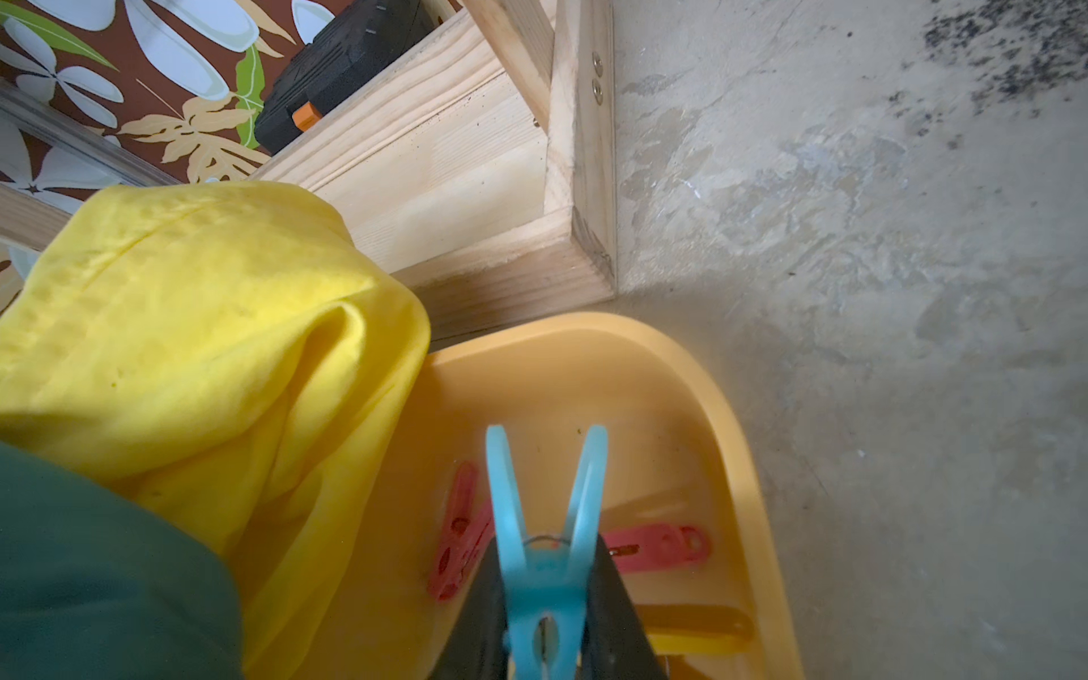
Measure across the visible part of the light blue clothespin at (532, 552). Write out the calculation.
Physical size ≈ 2.0 cm
Opposite edges: (498, 553), (594, 552)
Apparent size = √((594 - 498)² + (553 - 552)²) = 96 px
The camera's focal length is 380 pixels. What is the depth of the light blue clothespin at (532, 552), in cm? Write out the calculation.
Depth = focal length · physical size / apparent size = 380 · 2.0 / 96 = 7.9 cm
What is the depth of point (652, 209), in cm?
20.0
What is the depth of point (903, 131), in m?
0.151
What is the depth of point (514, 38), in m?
0.177
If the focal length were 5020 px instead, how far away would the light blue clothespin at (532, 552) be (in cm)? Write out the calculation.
Depth = focal length · physical size / apparent size = 5020 · 2.0 / 96 = 104.6 cm
